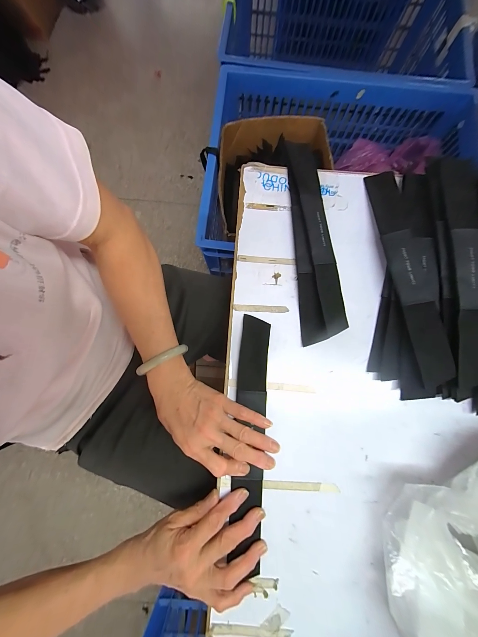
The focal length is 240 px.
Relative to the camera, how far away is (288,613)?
26.9cm

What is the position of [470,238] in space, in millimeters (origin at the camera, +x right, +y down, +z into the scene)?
(292, -101, 300)

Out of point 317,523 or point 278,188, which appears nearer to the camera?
point 317,523

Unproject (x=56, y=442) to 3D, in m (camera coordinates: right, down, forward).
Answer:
(-0.256, 0.174, 0.334)

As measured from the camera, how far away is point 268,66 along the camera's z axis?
0.737 m

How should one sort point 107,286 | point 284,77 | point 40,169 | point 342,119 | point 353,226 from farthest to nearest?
point 342,119 → point 284,77 → point 353,226 → point 107,286 → point 40,169

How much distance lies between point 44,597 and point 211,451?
21.8 cm

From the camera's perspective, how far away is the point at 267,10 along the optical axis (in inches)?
40.77

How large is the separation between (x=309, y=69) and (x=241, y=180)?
26.55 inches

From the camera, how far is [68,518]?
0.932 meters

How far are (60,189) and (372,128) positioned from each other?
1.116m

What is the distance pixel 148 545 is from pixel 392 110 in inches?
49.97

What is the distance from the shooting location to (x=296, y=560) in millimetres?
279

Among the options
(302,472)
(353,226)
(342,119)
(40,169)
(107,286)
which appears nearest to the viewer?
(40,169)

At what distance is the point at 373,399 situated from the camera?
31.6 centimetres

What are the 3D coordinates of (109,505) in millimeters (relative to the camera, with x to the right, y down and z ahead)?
(-527, 759, 966)

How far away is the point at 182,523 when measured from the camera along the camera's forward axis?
277mm

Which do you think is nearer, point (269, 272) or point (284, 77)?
point (269, 272)

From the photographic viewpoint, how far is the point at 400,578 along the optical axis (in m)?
0.246

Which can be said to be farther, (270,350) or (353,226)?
(353,226)

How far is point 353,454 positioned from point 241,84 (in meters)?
1.078

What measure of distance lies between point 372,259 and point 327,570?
0.396 m

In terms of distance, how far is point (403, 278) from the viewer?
0.317m
